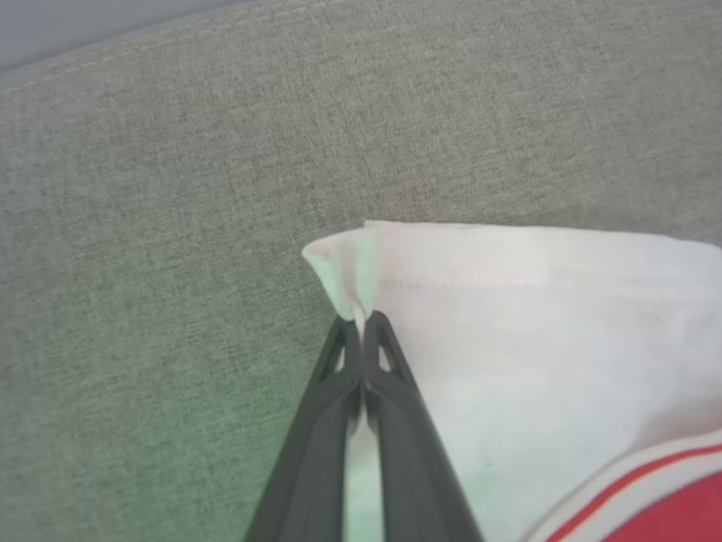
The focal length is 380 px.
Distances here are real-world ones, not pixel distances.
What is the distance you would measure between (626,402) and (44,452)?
7.10 inches

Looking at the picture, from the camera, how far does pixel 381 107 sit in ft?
0.42

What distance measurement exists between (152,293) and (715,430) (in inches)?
7.39

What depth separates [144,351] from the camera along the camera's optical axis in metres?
0.12

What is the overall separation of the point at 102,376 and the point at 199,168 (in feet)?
0.23

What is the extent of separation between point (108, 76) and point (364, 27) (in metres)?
0.09

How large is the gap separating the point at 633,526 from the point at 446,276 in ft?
0.31

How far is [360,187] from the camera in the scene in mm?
125

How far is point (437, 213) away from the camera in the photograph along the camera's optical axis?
0.411 ft

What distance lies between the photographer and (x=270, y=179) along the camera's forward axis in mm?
124

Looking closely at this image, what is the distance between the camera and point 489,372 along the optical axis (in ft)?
0.39

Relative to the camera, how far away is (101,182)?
121mm

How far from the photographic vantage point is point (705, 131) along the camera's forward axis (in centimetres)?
13.7

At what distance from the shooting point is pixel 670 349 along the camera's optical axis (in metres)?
0.12

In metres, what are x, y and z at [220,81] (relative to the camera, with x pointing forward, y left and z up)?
(0.127, 0.048, 0.064)

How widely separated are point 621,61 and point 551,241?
0.258 feet

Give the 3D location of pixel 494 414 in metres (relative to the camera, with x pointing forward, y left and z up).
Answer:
(0.119, -0.041, -0.044)

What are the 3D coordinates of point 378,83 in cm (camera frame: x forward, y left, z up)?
(13.1, -0.6, 6.6)
